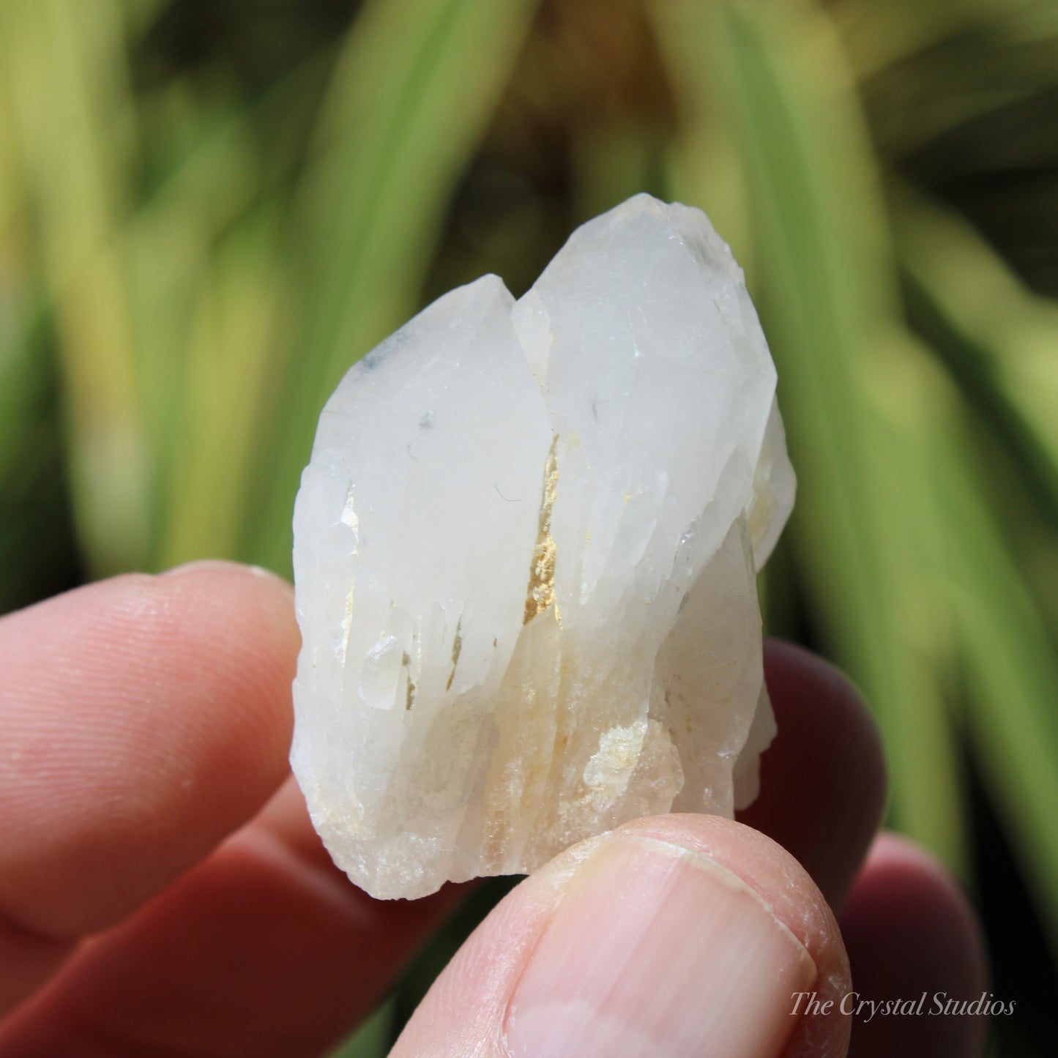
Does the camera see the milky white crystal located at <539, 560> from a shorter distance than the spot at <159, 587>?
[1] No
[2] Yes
[2]
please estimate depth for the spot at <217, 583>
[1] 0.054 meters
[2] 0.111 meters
[2]
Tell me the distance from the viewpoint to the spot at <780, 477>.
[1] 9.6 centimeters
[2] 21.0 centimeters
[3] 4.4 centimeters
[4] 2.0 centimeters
[1]
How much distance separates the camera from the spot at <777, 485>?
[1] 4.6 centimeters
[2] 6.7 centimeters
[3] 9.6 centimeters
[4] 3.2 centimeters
[3]
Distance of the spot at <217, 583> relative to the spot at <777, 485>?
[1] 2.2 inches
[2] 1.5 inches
[2]
